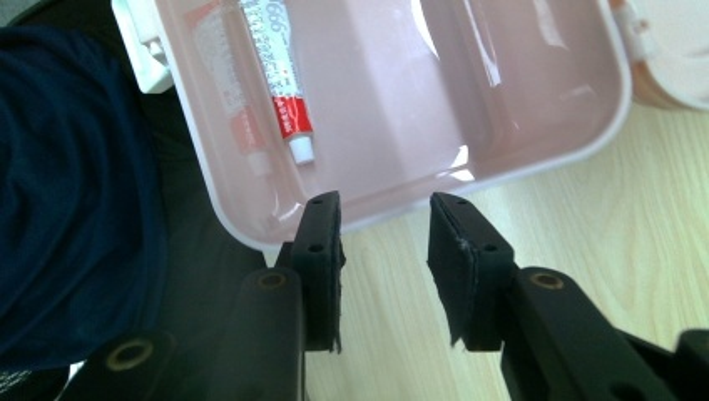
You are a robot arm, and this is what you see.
[request] depth from camera for the dark blue sleeve at x=74, y=184
Measure in inches. Roughly is fine. Format: JSON
[reply] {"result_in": 11}
[request] Tell me the distance between pixel x=438, y=329 and the box at x=435, y=91. Measure in inches. Roughly is fine. Format: JSON
[reply] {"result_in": 7}
[request] What is the distance between the camera and the red-and-white tube at x=280, y=76? Measure in inches. Roughly is fine. Format: JSON
[reply] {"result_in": 10}
[request] Tell me which of pixel x=208, y=221 and pixel x=355, y=308 is more distant from the lens. Format: JSON
[reply] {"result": "pixel x=208, y=221"}
[request] Which is nearest the camera out of the box at x=435, y=91 and pixel x=30, y=299? Format: JSON
[reply] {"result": "box at x=435, y=91"}
